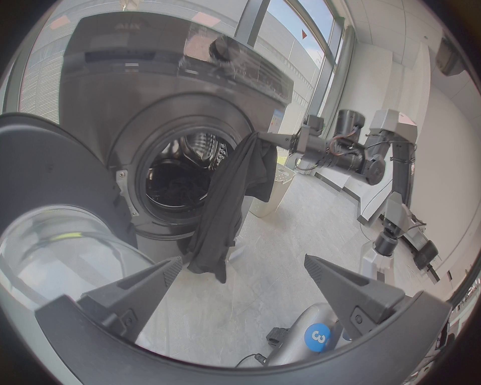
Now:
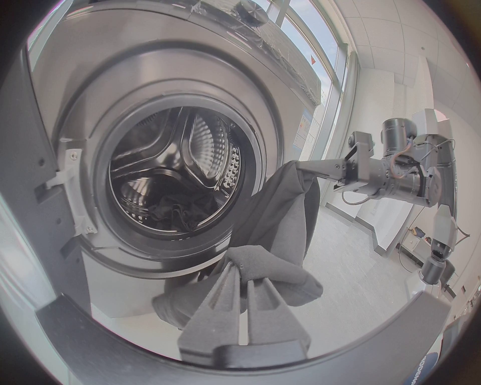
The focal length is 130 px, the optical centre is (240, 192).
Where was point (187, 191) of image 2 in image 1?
[187, 173]
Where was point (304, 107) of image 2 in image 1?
[274, 109]
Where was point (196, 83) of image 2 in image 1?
[191, 118]
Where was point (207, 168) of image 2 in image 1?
[201, 152]
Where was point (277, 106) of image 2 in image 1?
[250, 116]
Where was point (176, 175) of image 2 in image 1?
[176, 162]
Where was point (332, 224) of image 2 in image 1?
[318, 193]
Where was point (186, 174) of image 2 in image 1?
[184, 159]
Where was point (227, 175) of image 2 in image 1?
[218, 157]
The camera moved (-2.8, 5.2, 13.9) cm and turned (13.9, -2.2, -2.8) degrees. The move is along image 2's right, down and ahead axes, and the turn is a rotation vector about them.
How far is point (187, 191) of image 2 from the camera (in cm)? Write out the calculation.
In image 1: (187, 173)
Lens distortion: small
Corrected for the turn = (187, 173) rotated by (-13.9, 2.2, 2.8) degrees = (193, 202)
Shift in y = 202 - 191 = 11 px
Pixels from centre = 202 - 192 = 10 px
Depth = (focal length × move down - pixels from centre × move ahead) / shift = (130 × 5.2 - 10 × 13.9) / 11 = (676 - 139) / 11 = 537 / 11 = 48.8 cm
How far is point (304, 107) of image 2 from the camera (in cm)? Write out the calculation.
In image 1: (274, 109)
Lens distortion: too large to triangulate
Depth by eye ≈ 27.7 cm
